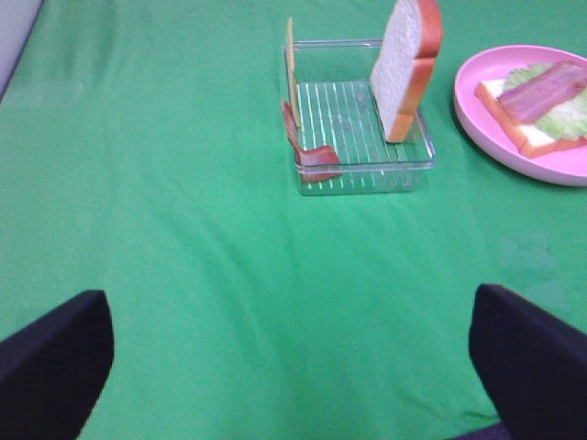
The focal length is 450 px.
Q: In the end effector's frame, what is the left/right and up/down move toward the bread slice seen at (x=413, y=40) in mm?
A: Right 118 mm, up 61 mm.
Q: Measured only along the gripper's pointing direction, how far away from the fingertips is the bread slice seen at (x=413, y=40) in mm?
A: 348 mm.
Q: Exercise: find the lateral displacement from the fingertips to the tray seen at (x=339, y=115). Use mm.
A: Right 62 mm.
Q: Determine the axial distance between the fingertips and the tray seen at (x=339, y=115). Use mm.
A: 426 mm.
